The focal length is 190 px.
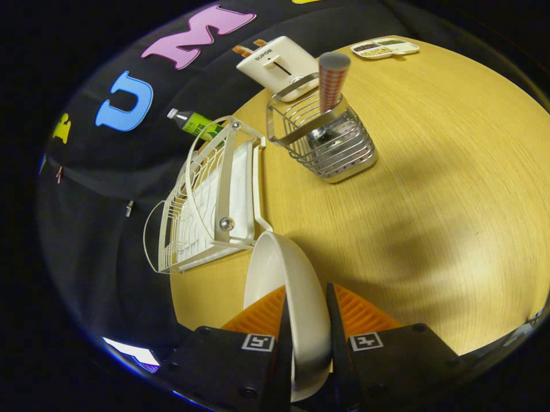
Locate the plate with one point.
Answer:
(285,274)

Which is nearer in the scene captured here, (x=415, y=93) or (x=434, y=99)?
(x=434, y=99)

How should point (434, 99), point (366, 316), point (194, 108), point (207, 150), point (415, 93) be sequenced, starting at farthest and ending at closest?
1. point (194, 108)
2. point (207, 150)
3. point (415, 93)
4. point (434, 99)
5. point (366, 316)

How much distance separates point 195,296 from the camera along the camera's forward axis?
0.384 m

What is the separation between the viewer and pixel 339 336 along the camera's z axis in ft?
0.211

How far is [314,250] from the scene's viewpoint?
19.1cm

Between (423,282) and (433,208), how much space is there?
72 mm

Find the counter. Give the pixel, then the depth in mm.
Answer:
(456, 189), 102 mm

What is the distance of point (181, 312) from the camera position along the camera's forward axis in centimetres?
46.8

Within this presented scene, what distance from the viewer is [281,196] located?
0.856 feet

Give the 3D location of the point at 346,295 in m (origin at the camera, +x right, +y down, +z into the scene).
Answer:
(0.045, 0.069, 0.105)

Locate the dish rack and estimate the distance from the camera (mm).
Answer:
(210,194), 407 mm

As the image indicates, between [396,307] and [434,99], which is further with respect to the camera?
[434,99]

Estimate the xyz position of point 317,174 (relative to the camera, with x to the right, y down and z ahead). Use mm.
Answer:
(41, -36, 180)

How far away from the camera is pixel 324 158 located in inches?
6.30

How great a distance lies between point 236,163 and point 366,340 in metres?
0.376

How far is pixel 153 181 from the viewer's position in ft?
3.009

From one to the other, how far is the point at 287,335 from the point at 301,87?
0.397 m

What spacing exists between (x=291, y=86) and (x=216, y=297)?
1.312 feet

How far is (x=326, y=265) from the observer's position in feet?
0.570
